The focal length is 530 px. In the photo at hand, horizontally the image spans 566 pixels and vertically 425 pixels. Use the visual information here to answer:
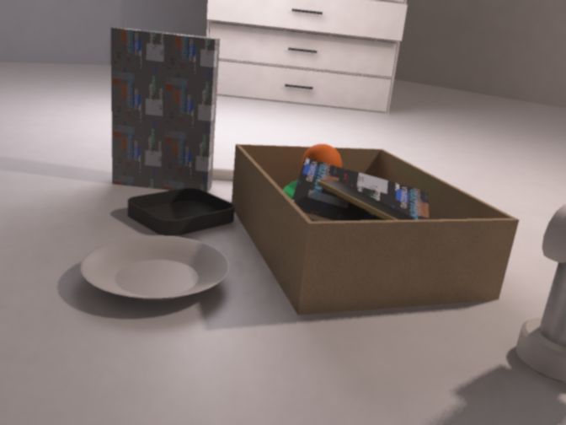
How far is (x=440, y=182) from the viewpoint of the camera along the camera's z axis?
860 millimetres

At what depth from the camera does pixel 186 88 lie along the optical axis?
3.252 feet

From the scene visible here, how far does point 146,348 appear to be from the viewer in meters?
0.554

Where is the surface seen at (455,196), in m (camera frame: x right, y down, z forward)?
(0.269, -0.024, 0.822)

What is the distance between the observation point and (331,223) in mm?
616

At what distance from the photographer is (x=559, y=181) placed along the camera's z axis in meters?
1.476

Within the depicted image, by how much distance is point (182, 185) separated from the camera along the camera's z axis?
3.456 feet

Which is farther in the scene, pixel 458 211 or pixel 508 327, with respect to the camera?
pixel 458 211

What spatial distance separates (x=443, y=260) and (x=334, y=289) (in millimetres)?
153

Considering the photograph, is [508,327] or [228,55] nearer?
[508,327]

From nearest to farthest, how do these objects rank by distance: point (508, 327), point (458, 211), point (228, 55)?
point (508, 327) → point (458, 211) → point (228, 55)

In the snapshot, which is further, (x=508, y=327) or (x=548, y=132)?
(x=548, y=132)

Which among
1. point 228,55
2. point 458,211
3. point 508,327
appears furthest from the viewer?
point 228,55

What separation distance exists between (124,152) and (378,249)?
0.599 meters

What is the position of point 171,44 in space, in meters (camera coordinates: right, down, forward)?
(-0.202, -0.305, 0.967)

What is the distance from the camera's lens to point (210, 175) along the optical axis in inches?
42.50

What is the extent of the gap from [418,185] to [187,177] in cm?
44.3

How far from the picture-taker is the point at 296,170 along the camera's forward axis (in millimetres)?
1011

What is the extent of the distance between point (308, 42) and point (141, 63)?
1.490 meters

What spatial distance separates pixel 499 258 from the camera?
2.336 ft

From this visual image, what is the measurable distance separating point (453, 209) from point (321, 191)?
213mm

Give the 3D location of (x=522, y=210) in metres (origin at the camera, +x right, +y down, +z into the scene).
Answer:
(0.535, -0.005, 1.170)

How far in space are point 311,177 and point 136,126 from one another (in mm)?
392
